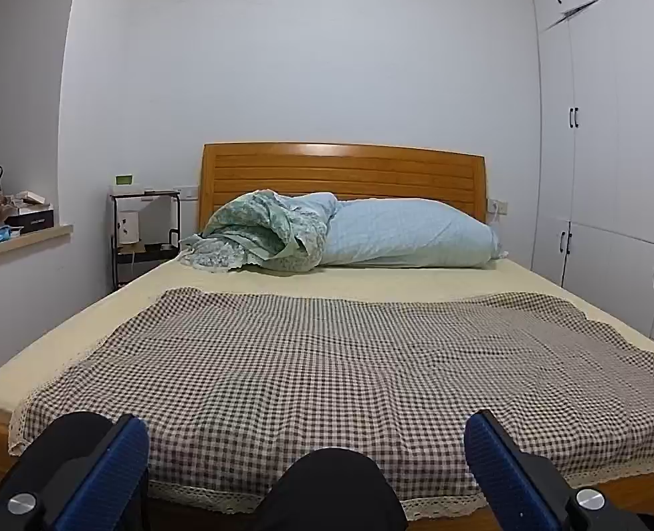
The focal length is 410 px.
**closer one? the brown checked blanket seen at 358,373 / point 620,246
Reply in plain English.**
The brown checked blanket seen at 358,373 is the nearer one.

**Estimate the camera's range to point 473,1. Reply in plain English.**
Maybe 229cm.

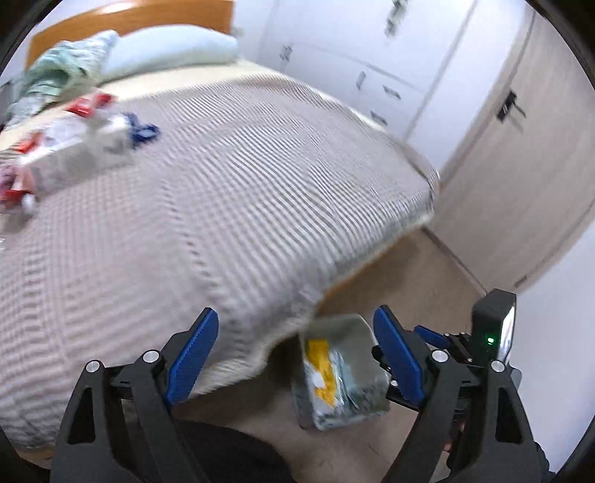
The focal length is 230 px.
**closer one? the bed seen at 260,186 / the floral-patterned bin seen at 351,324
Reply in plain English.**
The bed is the nearer one.

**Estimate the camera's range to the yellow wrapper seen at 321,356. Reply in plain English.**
Maybe 60cm.

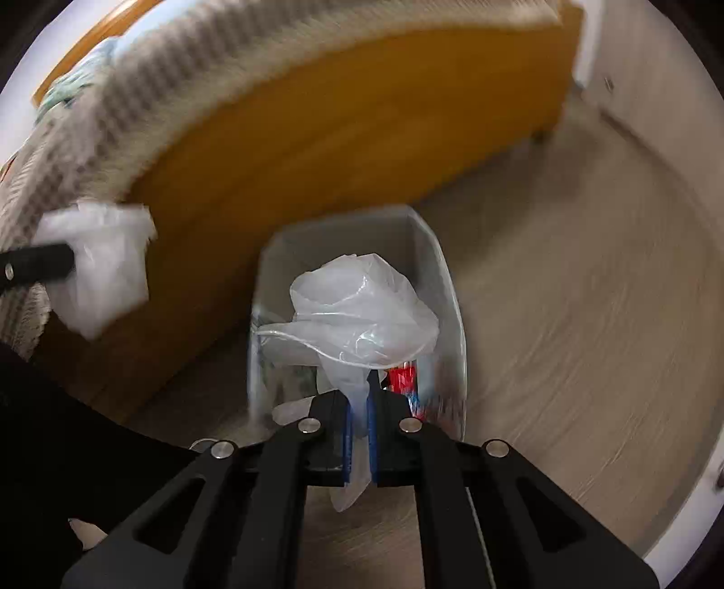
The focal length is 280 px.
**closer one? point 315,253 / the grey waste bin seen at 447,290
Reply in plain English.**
The grey waste bin seen at 447,290 is the nearer one.

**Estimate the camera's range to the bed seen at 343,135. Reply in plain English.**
Maybe 26cm.

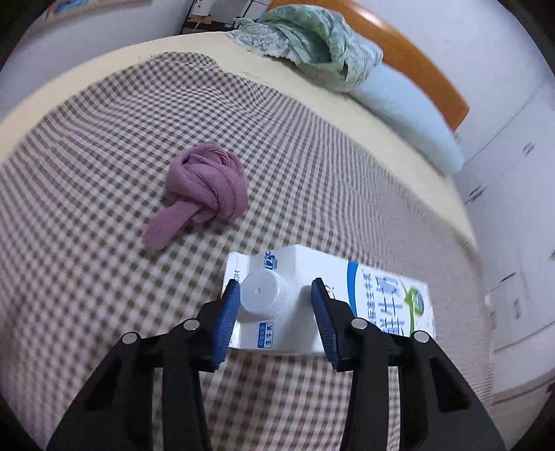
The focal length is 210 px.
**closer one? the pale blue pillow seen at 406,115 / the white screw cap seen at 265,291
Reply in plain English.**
The white screw cap is the nearer one.

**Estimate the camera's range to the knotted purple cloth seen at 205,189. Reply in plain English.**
Maybe 16cm.

